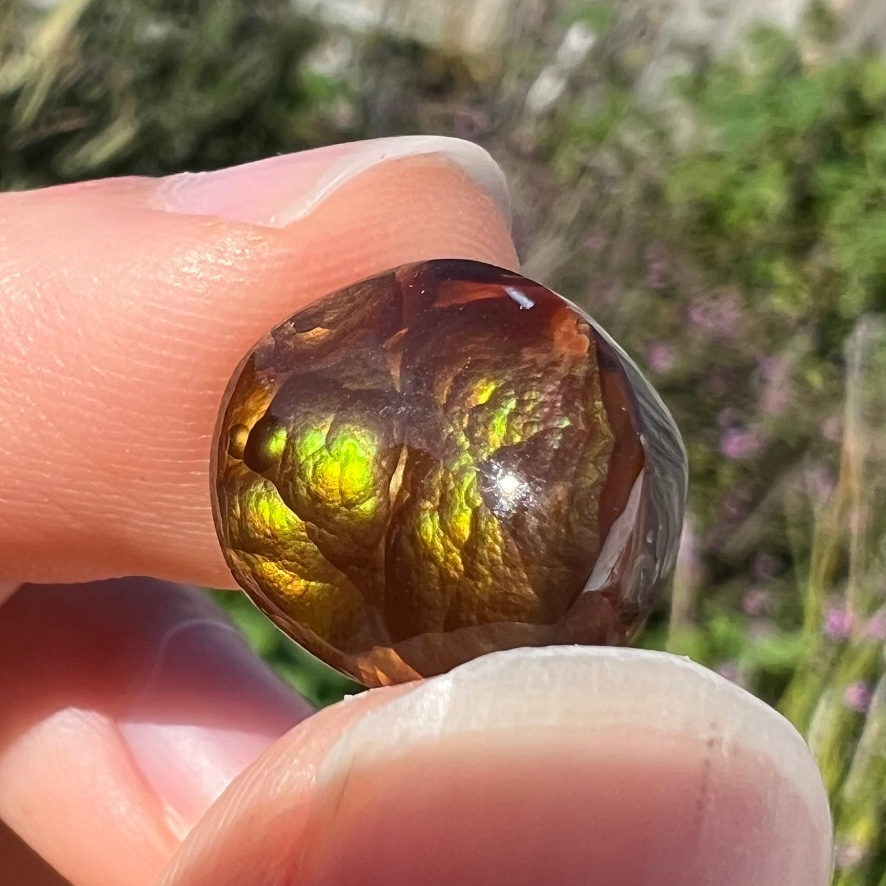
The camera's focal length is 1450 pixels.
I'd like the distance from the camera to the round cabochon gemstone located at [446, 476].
2.0 in.
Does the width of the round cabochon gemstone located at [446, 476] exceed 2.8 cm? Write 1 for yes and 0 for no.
0
